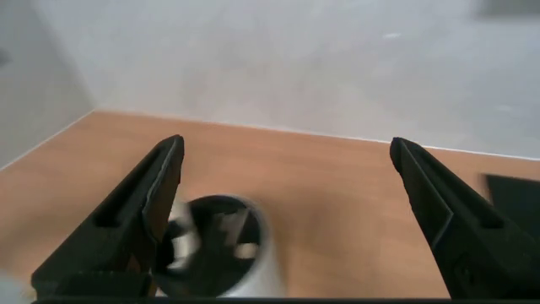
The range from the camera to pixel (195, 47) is 74.6 centimetres.
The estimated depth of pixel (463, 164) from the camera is 62.7 centimetres.
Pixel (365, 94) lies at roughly 65.0 centimetres from the camera.
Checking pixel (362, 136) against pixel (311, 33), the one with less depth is pixel (311, 33).
